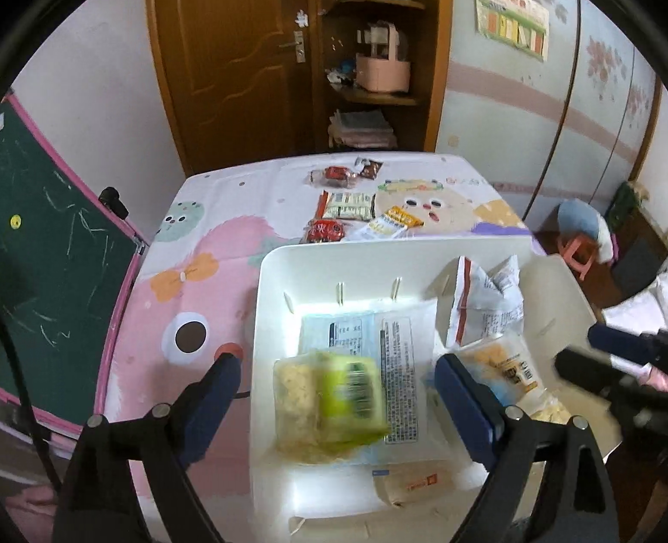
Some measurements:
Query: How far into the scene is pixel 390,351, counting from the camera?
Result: ~0.207 meters.
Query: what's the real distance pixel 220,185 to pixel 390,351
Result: ~0.452 meters.
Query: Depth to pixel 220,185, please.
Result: ~0.477 meters.
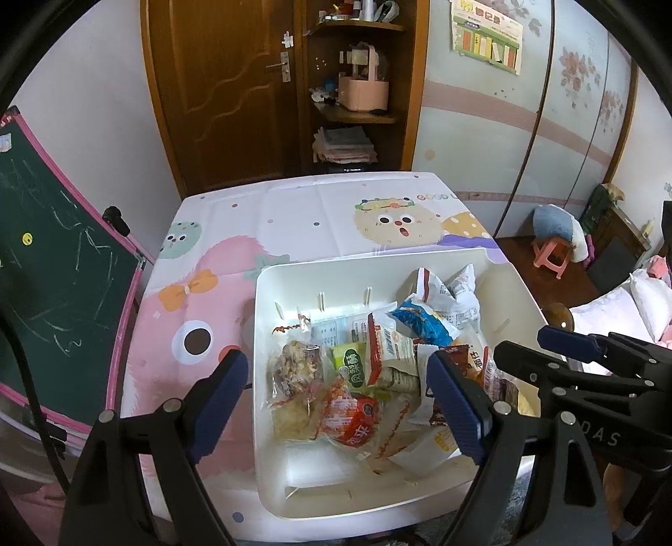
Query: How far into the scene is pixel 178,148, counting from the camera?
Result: ~1.224 meters.
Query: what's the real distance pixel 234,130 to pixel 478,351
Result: ~1.598 meters.
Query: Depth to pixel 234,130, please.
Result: ~1.258 meters.
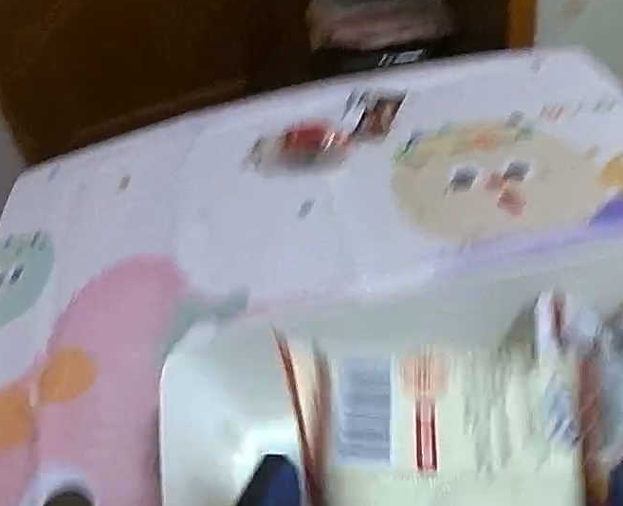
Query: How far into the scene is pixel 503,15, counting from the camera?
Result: ~0.961 meters.
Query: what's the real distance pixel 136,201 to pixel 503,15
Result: ~0.765 meters.
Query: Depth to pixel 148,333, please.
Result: ~0.403 meters.
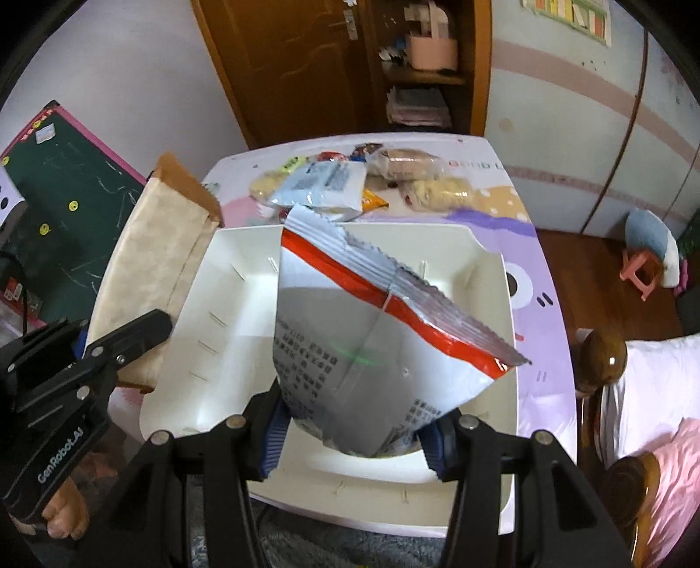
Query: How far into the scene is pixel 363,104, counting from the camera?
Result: ~1.233 meters.
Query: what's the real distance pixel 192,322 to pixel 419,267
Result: ~0.257 meters.
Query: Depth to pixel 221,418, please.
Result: ~0.255 meters.
